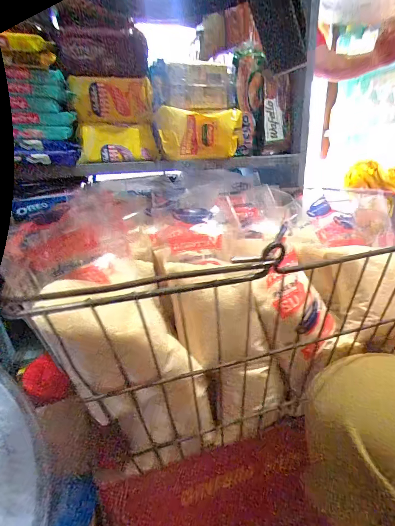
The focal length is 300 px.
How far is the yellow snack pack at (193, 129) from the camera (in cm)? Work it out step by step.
Edges: (158, 133), (242, 130)
Physical size ≈ 12.8 cm
Apparent size = √((242 − 158)² + (133 − 130)²) = 84 px
Depth = focal length × physical size / apparent size = 300 × 12.8 / 84 = 45.7 cm
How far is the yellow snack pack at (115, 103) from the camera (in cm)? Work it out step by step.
Edges: (72, 99), (152, 100)
Physical size ≈ 11.1 cm
Apparent size = √((152 − 72)² + (100 − 99)²) = 80 px
Depth = focal length × physical size / apparent size = 300 × 11.1 / 80 = 41.6 cm
